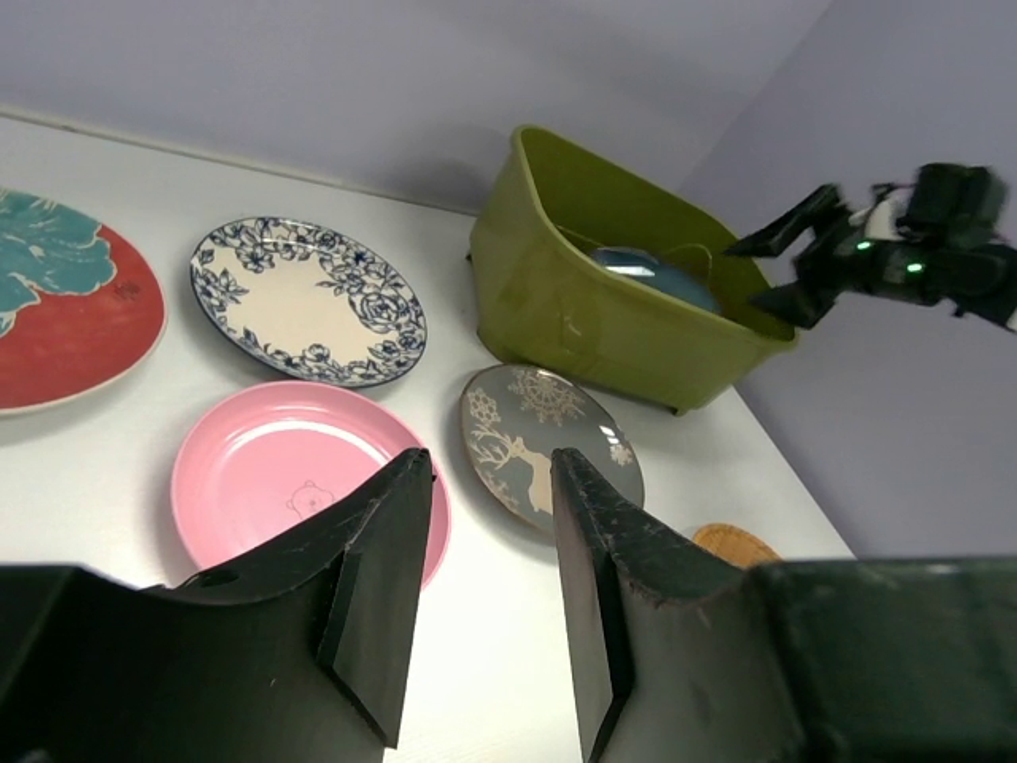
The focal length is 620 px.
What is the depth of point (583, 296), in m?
0.613
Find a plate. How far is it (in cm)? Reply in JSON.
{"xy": [283, 449], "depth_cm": 46.8}
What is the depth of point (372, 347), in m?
0.581
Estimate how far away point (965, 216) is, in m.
0.503
